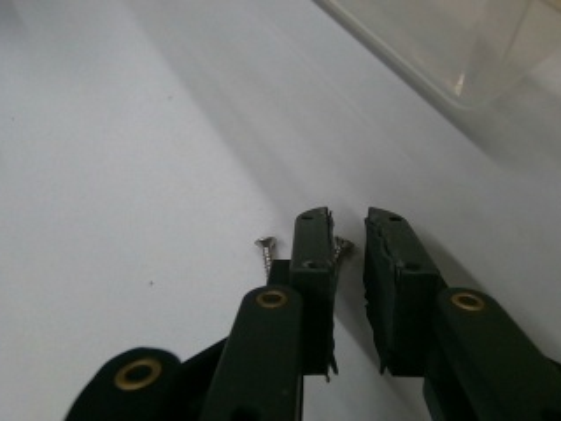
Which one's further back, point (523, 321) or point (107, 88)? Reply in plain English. Point (107, 88) is deeper.
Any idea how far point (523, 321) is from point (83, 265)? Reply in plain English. They're about 0.141 m apart.
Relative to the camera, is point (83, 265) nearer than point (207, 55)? yep
